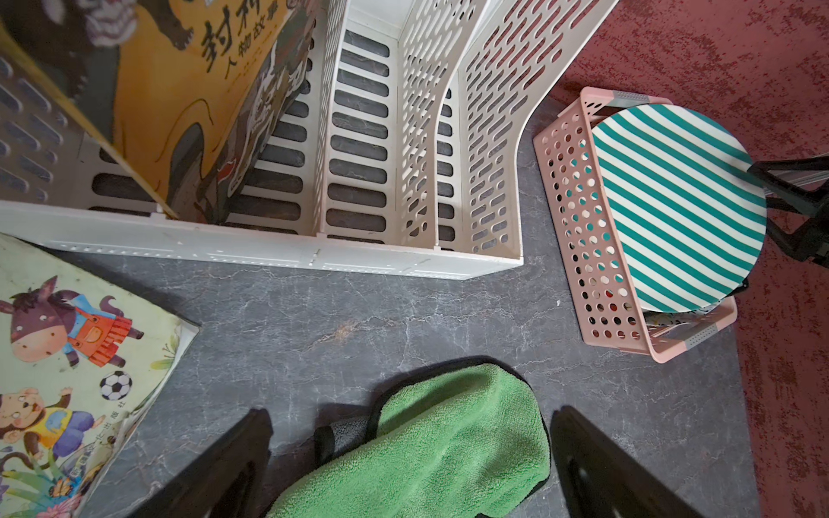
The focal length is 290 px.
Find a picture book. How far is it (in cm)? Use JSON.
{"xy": [93, 348], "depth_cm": 19.0}
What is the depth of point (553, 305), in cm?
36.8
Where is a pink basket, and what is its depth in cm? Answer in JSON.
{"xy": [609, 310], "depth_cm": 33.7}
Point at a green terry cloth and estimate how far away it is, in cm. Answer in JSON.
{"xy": [453, 456], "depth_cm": 26.4}
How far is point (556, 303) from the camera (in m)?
0.371
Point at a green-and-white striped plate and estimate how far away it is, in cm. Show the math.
Position in the image: (686, 198)
Opposite edges: (659, 105), (716, 301)
Apparent span = √((716 − 659)² + (301 − 105)²) = 204 px
Real span ≈ 24.7 cm
Distance from the camera = focal length × real span / apparent span = 290 × 24.7 / 204 = 35.1 cm
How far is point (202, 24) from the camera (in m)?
0.109
